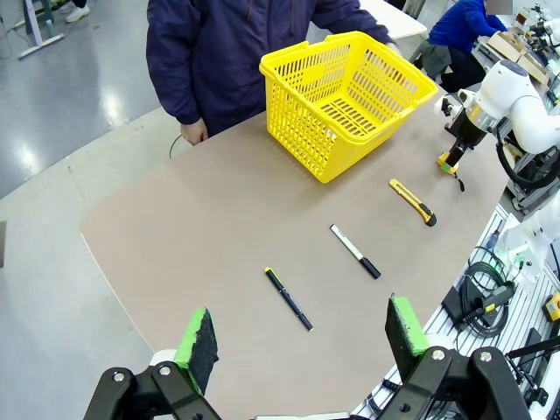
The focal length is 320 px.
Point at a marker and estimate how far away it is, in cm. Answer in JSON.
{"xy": [364, 262], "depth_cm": 58.8}
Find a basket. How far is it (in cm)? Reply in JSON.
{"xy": [341, 92], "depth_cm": 81.5}
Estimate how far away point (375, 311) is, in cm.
55.0
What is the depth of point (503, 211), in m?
0.960
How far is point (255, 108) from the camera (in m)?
0.821
